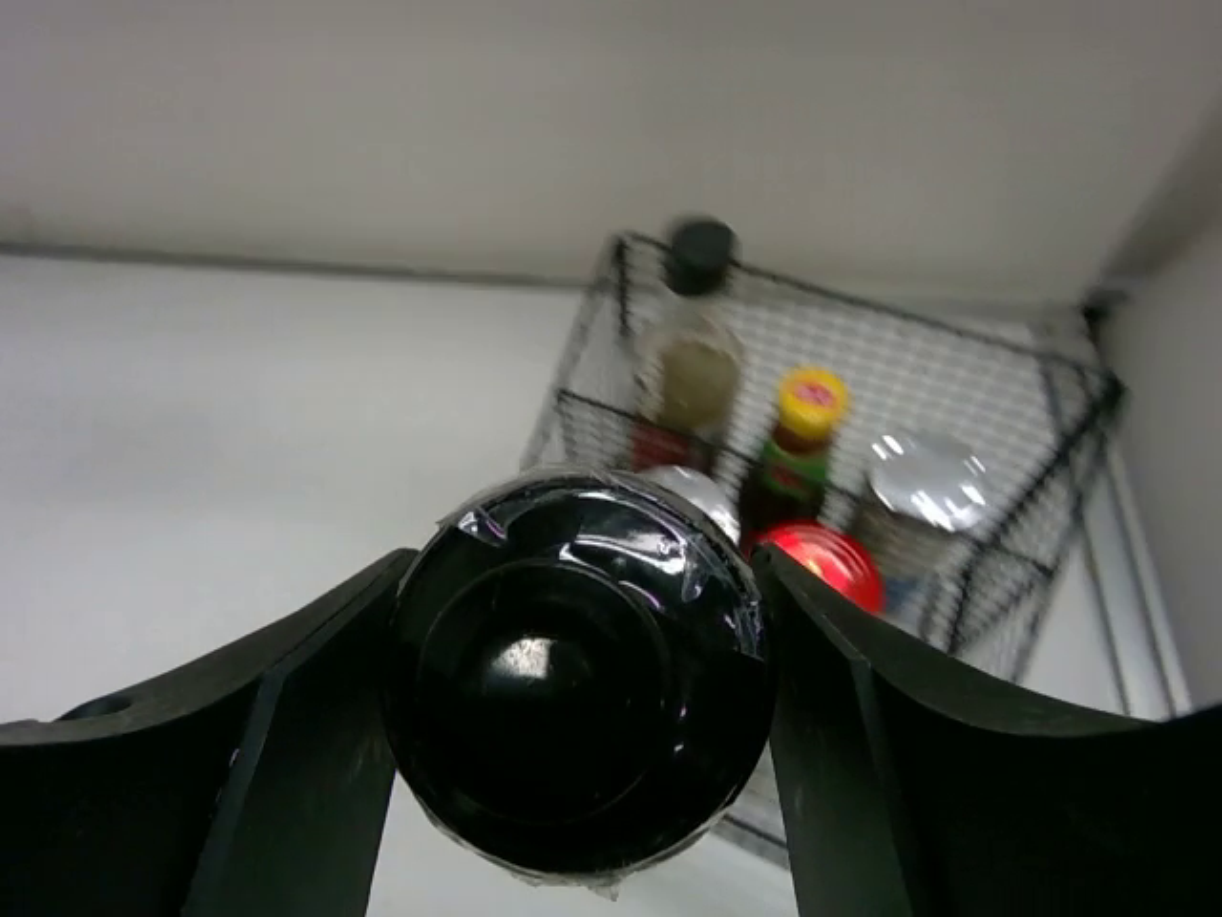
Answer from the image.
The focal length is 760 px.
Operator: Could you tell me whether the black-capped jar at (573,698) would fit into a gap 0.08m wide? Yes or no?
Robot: Yes.
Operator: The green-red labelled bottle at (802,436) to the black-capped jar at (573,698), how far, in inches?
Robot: 10.6
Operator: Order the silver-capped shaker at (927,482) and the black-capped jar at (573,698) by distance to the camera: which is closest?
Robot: black-capped jar
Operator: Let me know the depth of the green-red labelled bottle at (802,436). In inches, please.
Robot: 13.9
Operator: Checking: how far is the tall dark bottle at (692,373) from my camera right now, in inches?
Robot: 14.9
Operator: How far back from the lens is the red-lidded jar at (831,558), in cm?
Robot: 35.5
